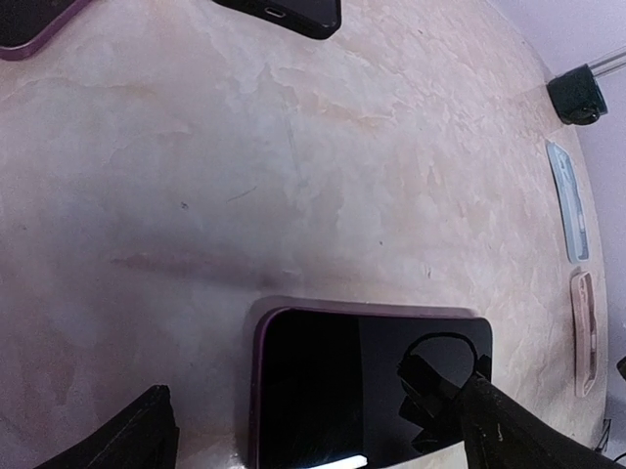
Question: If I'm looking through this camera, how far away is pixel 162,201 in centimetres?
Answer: 10.9 centimetres

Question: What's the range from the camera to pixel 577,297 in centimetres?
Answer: 31.1 centimetres

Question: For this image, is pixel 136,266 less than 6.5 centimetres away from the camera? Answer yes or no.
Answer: No

